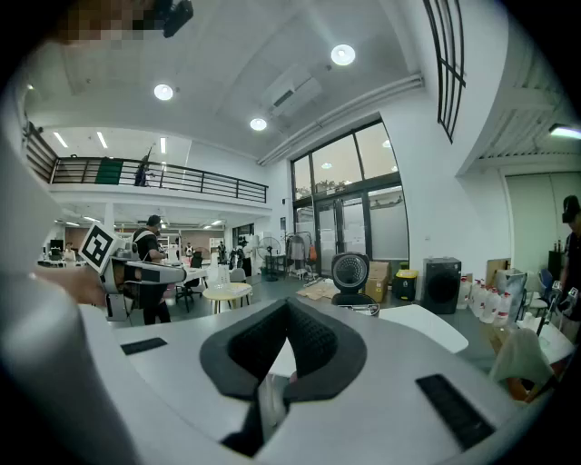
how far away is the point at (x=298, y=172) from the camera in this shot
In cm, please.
~501.6 centimeters.

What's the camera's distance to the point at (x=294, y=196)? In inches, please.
~199.0 inches.

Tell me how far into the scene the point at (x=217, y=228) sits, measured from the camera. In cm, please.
~599.4 centimeters.

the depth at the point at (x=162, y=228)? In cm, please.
~504.9 centimeters.

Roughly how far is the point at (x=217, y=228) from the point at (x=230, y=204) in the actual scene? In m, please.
~2.321 meters.

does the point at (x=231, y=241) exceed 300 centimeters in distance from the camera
Yes.

